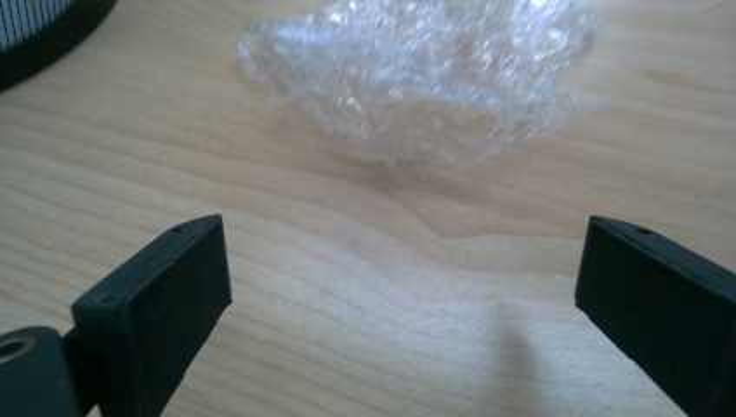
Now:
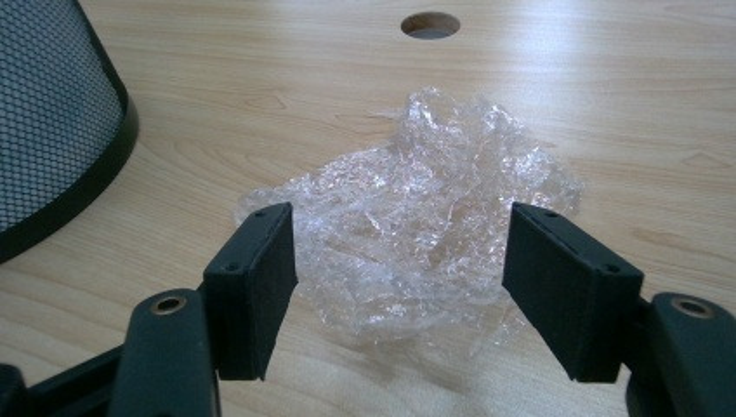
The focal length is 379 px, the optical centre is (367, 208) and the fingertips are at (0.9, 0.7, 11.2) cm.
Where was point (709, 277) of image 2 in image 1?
[715, 109]
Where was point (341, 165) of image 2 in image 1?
[349, 6]
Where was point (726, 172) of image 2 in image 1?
out of view
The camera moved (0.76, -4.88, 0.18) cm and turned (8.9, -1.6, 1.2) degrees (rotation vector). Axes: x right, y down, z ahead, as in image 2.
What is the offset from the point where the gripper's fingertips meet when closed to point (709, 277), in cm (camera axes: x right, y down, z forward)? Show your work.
Same point in image 1: (715, 109)
Lens distortion: small
Without the rotation = (715, 109) rotated by (-8.9, 1.6, -1.2) degrees = (723, 161)
Disparity in y = 161 − 277 = -116 px
Pixels from centre = 161 − 208 = -47 px
Depth = (focal length × move down − pixels from centre × move ahead) ÷ disparity = (379 × (-4.88) − (-47) × 0.18) ÷ (-116) = (-1849.52 − (-8.46)) ÷ (-116) = -1841.06 ÷ (-116) = 15.9 cm
Right of the camera ≈ 14.5 cm
Down from the camera ≈ 2.9 cm
From the fingertips = (right, down, depth) − fingertips = (14.5, 2.9, 15.9) − (0.9, 0.7, 11.2) = (13.6, 2.2, 4.7) cm
Is that point where the fingertips would close? no
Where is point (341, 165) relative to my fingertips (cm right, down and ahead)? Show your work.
Same point in image 1: (349, 6)
Lens distortion: small
Without the rotation = (349, 6) rotated by (-8.9, 1.6, -1.2) degrees = (357, 77)
Disparity in y = 77 − 165 = -88 px
Pixels from centre = 77 − 208 = -131 px
Depth = (focal length × move down − pixels from centre × move ahead) ÷ disparity = (379 × (-4.88) − (-131) × 0.18) ÷ (-88) = (-1849.52 − (-23.58)) ÷ (-88) = -1825.94 ÷ (-88) = 20.7 cm
Right of the camera = (x − centre x) × depth ÷ focal length = (341 − 367) × 20.7 ÷ 379 = -1.4 cm
Down from the camera = (y − centre y) × depth ÷ focal length = (165 − 208) × 20.7 ÷ 379 = -2.3 cm
From the fingertips = (right, down, depth) − fingertips = (-1.4, -2.3, 20.7) − (0.9, 0.7, 11.2) = (-2.3, -3.0, 9.5) cm
Is that point where the fingertips would close? no
